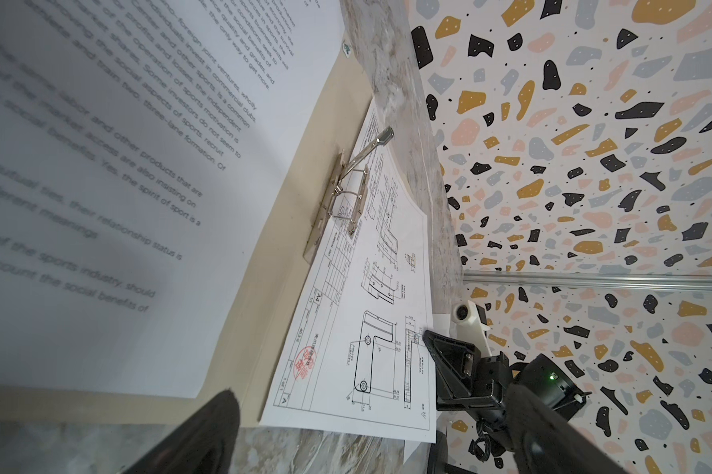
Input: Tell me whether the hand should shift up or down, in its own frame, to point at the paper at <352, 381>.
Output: It's down.
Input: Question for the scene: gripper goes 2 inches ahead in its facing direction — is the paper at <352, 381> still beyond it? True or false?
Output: true
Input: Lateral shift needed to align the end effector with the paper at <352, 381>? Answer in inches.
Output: From here, 0.7 inches left.
